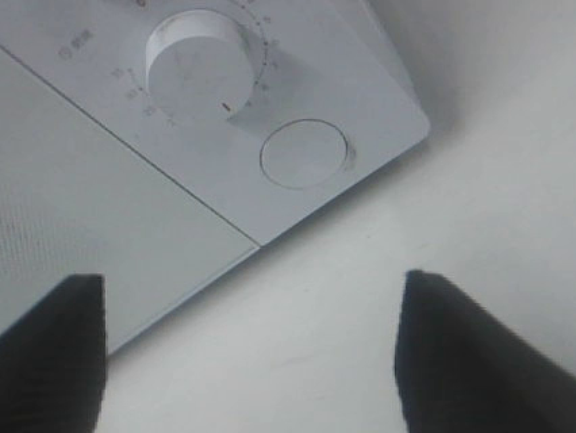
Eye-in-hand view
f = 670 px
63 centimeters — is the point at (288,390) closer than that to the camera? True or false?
true

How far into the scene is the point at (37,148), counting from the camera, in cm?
25.1 centimeters

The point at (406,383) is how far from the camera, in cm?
12.0 centimeters

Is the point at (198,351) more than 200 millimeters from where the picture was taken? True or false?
true

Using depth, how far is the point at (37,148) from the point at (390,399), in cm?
15.8 centimeters

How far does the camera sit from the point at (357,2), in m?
0.319 meters

